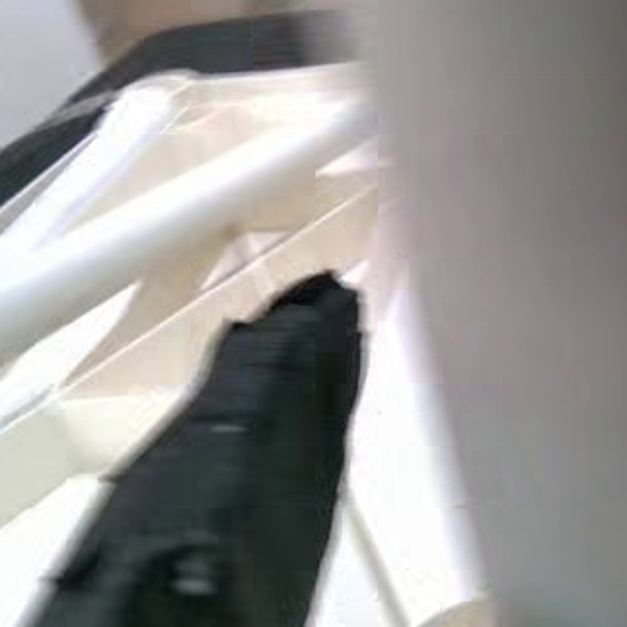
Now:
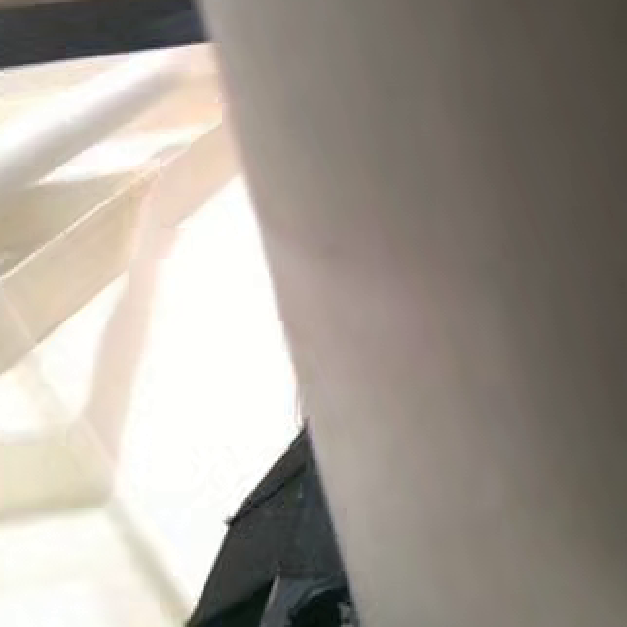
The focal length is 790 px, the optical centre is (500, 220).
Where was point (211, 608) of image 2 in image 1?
on the gripper
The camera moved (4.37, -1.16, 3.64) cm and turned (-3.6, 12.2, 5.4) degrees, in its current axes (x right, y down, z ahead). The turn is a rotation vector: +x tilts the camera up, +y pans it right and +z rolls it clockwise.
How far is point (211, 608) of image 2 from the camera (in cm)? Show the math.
In image 1: it moves with the camera, so can't triangulate
Estimated depth ≈ 6.4 cm
